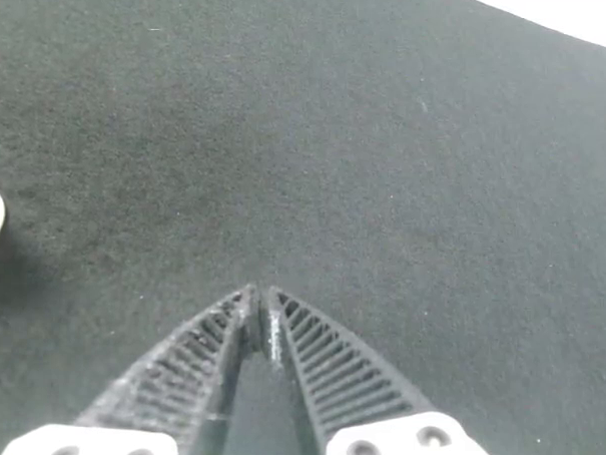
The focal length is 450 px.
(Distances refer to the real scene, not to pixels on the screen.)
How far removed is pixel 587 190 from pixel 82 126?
32.3 cm

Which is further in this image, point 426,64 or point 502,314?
point 426,64

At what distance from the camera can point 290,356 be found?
0.353 feet

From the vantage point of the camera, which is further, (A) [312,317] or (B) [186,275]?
(B) [186,275]

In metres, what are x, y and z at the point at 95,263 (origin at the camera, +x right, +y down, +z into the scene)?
(-0.080, 0.014, 0.177)

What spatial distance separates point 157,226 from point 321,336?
0.108 meters

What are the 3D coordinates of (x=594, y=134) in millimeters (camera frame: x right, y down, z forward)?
(231, -74, 356)

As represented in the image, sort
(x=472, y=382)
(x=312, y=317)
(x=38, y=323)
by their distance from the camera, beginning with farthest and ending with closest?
1. (x=472, y=382)
2. (x=38, y=323)
3. (x=312, y=317)

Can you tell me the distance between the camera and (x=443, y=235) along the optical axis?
0.255 metres

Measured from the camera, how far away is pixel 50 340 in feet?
0.519

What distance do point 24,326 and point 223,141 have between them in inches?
4.74

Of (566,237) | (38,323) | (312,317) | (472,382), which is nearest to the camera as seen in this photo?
(312,317)

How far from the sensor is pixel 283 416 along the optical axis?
174 mm

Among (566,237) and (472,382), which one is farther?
(566,237)

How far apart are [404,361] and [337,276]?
4.9 cm

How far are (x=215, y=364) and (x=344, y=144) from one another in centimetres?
18.3

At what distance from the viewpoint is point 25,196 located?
18.1cm

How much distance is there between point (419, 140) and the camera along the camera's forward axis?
0.285m

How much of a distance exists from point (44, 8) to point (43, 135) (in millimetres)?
88

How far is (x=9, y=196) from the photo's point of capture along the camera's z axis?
179 millimetres

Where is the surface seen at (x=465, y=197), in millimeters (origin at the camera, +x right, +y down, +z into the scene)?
(100, -18, 276)

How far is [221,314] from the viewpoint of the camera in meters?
0.122

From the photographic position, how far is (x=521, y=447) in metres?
0.206
